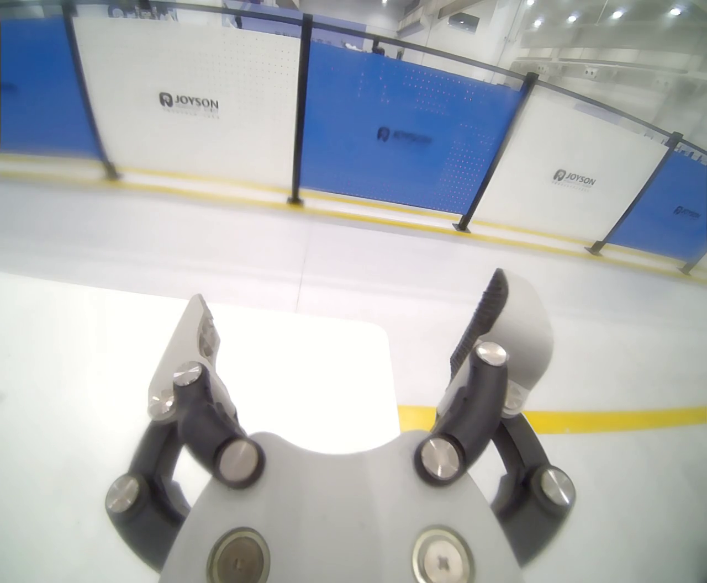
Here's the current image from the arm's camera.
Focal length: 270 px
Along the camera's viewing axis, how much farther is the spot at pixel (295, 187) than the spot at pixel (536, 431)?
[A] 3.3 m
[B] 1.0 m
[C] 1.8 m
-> [B] 1.0 m
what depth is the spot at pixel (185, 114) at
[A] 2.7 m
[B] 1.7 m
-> [B] 1.7 m
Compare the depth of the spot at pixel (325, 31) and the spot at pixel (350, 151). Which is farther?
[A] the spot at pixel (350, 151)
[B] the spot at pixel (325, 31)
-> [A] the spot at pixel (350, 151)
